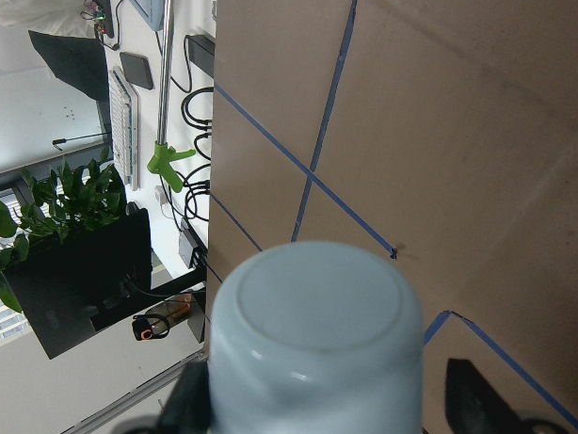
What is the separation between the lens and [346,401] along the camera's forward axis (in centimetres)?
10.6

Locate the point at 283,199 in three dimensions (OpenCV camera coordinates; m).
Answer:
(-0.008, -0.027, 0.665)

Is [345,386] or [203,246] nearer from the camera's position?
[345,386]

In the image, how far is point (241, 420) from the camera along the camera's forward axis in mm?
120

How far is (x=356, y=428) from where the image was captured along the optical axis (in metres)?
0.110

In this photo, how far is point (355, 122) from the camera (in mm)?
485

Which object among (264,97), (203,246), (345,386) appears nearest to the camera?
(345,386)

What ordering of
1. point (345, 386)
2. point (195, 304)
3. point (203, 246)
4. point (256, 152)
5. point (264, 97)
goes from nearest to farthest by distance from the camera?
point (345, 386) → point (264, 97) → point (256, 152) → point (203, 246) → point (195, 304)

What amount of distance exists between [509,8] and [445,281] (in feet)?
0.887

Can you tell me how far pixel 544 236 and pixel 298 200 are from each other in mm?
338

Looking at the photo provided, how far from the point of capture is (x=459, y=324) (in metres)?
0.479

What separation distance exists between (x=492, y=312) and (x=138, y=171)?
47.86 inches

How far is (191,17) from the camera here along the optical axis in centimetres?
79.7

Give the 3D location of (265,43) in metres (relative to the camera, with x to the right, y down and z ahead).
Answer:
(-0.029, -0.219, 0.554)

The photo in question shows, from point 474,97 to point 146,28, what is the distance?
82.7 centimetres

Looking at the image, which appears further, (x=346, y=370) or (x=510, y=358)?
(x=510, y=358)

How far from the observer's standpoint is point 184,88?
910mm

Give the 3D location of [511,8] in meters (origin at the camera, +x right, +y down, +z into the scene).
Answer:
(0.163, -0.152, 0.317)

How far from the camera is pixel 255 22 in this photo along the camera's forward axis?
554 millimetres

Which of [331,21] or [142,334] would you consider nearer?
[331,21]

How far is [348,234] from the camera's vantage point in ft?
1.879

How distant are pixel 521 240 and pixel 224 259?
66.5 cm

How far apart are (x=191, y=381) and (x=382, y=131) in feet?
1.236
